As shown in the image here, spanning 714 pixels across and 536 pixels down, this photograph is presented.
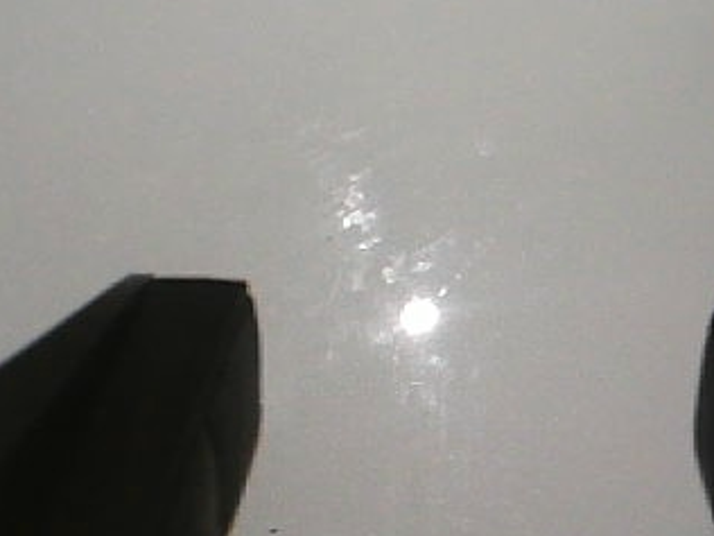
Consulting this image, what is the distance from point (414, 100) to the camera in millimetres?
562

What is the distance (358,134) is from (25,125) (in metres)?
0.178

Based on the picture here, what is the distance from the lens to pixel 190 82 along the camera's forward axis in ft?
1.956

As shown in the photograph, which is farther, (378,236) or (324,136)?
(324,136)

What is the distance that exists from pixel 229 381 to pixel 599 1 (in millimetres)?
511

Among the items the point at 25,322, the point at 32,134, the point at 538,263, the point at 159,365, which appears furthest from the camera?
the point at 32,134

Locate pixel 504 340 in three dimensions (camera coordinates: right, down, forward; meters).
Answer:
(0.064, 0.031, 0.483)

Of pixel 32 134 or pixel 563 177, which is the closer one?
pixel 563 177

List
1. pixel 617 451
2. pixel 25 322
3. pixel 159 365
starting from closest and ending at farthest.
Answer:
1. pixel 159 365
2. pixel 617 451
3. pixel 25 322

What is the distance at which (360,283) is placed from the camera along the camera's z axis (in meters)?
0.512

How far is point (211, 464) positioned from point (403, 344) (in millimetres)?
391

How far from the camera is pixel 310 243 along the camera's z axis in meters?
0.529

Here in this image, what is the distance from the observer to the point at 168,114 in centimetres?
58.8

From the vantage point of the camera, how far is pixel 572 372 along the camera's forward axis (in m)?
0.470

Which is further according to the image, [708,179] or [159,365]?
[708,179]

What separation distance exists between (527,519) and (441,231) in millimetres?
138

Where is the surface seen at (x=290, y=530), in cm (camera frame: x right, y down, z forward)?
(-2.5, 10.1, 46.1)

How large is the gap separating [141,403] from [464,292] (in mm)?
405

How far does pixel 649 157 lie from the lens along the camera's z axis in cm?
51.7

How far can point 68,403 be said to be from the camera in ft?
0.312

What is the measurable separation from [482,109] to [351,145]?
6.8 centimetres

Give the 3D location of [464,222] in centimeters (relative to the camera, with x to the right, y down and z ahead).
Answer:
(5.0, -2.1, 51.8)

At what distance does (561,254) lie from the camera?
0.499 metres
